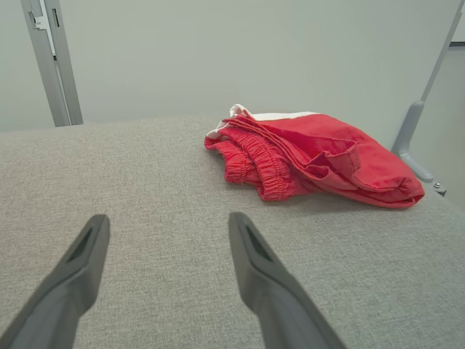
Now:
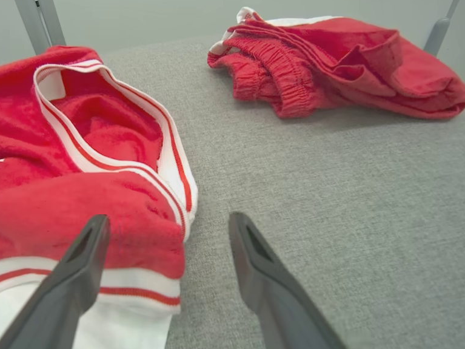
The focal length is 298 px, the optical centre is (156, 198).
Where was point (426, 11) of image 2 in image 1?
[402, 94]
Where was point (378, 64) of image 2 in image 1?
[340, 167]
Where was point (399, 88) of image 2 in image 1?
[360, 184]
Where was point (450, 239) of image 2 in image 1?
[399, 317]
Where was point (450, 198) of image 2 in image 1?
[401, 281]
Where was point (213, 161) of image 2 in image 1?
[205, 236]
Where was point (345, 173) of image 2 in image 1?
[315, 254]
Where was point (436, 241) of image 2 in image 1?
[387, 319]
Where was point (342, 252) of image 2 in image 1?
hidden
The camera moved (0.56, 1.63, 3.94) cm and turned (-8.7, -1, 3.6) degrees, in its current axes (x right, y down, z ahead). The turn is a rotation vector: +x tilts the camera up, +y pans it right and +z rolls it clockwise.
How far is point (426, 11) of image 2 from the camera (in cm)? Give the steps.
Match in image 1: (402, 94)
Lens distortion: too large to triangulate
Depth ≈ 72.4 cm
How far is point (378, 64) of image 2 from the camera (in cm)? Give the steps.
Match in image 1: (340, 167)
Lens distortion: too large to triangulate
Depth ≈ 18.4 cm
